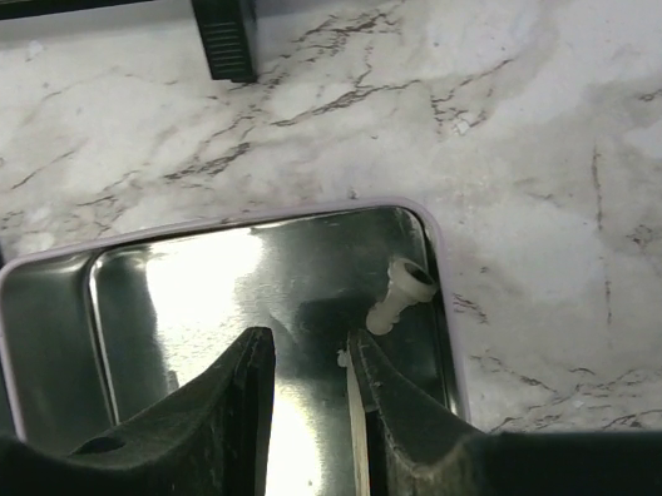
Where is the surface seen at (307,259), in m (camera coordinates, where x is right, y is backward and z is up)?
(-0.008, -0.177, -0.004)

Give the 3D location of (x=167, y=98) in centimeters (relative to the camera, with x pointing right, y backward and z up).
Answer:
(-5.4, -18.0, 4.9)

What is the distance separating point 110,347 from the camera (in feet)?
0.60

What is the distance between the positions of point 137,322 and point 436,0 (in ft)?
0.47

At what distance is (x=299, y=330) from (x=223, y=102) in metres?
0.08

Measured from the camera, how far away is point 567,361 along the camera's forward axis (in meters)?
0.17

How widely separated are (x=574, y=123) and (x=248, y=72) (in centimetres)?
10.0

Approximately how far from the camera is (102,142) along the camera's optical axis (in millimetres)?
183

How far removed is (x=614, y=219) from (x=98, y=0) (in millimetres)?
166

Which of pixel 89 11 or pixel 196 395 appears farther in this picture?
pixel 89 11

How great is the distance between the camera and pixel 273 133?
0.582 feet

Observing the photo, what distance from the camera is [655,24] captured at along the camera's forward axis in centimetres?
16.5

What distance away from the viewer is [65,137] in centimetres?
18.4

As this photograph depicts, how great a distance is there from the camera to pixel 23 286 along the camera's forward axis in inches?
6.72

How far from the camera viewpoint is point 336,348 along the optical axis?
0.18 metres

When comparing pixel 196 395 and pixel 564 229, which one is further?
pixel 564 229

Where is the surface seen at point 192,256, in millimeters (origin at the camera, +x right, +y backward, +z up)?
(-46, -180, -3)

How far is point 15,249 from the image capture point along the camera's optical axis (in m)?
0.19

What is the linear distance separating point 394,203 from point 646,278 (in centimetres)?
8.2

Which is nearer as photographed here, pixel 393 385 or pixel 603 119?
pixel 393 385
